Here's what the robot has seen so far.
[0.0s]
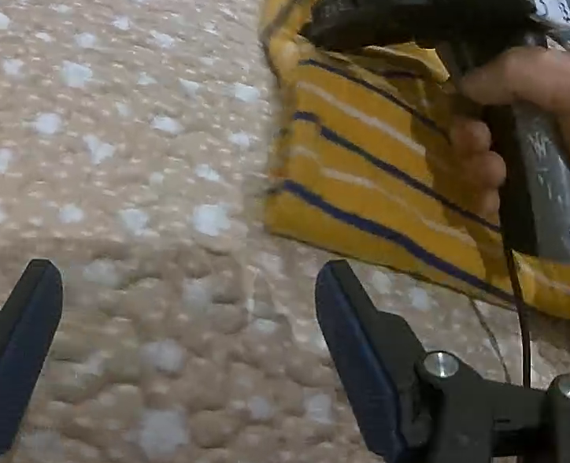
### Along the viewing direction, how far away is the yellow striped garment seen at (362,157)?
Its depth is about 243 mm.

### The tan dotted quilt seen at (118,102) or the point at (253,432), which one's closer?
Closer: the point at (253,432)

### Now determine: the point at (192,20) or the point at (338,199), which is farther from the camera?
The point at (192,20), by depth.

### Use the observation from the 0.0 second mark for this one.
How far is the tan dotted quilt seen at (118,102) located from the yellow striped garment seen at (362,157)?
Around 124 mm, point to point.

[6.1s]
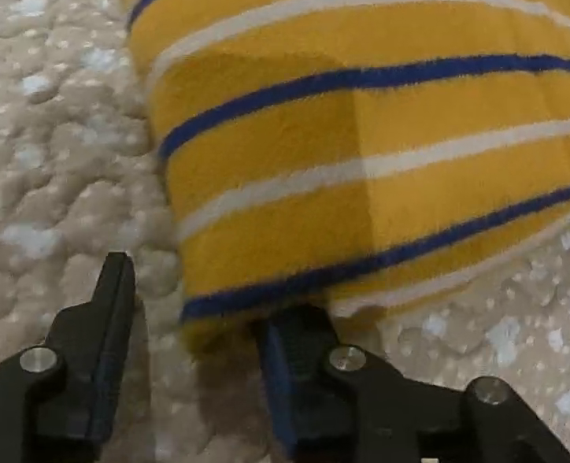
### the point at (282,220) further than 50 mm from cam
Yes.

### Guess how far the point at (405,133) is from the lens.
About 109 mm from the camera.

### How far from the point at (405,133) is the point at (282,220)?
Approximately 35 mm.

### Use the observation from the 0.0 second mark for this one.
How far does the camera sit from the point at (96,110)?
Looks like 203 mm.

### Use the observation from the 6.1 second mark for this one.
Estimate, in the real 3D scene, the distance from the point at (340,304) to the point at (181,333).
Best guess: 45 mm.

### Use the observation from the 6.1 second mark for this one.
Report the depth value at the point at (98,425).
It's about 72 mm away.

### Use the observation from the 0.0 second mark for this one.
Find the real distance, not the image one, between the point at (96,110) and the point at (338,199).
roughly 119 mm

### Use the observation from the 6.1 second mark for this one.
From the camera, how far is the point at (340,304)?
Approximately 111 mm.

